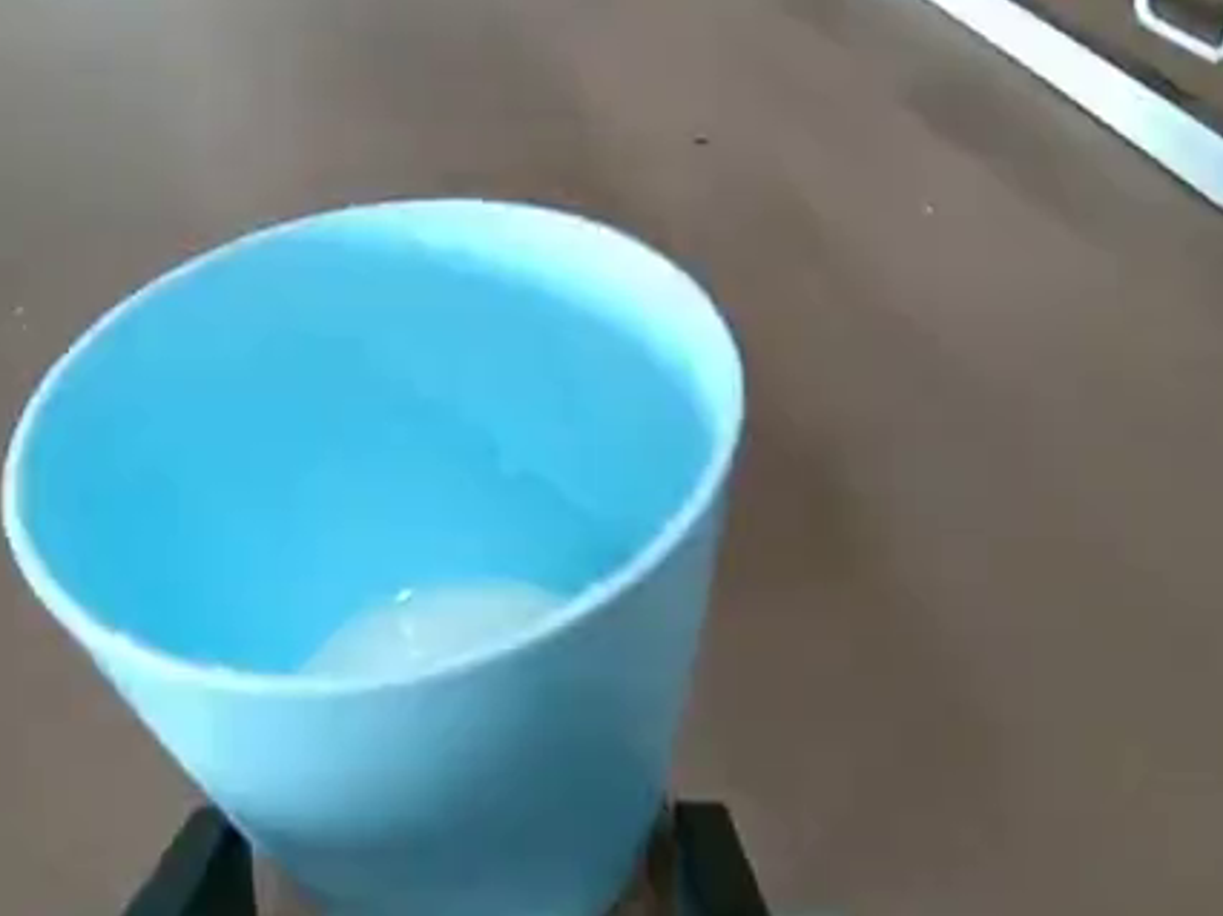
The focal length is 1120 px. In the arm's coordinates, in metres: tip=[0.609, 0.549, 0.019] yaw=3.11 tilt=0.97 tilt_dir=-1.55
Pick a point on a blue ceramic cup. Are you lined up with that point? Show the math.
Blue ceramic cup: pixel (383, 587)
Where the gripper would land if lowered vertically: (482, 883)
Gap right in the picture ≈ -0.013 m
Gap up in the picture ≈ 0.035 m
Picture right, in the arm's axes = (cos(yaw), sin(yaw)) = (cos(3.11), sin(3.11)) = (-1.000, 0.032)
Picture up, in the arm's axes = (-sin(yaw), cos(yaw)) = (-0.032, -1.000)
Move = gap right * picture right + gap up * picture up = -0.013 * (-1.000, 0.032) + 0.035 * (-0.032, -1.000) = (0.012, -0.035) m
Target = tip + move = (0.609, 0.549) + (0.012, -0.035) = (0.621, 0.514) m
Length of the move = sqrt(0.012^2 + (-0.035)^2) = 0.037 m
Lined up (within 0.02 m)? 0.037 >= 0.02, so no
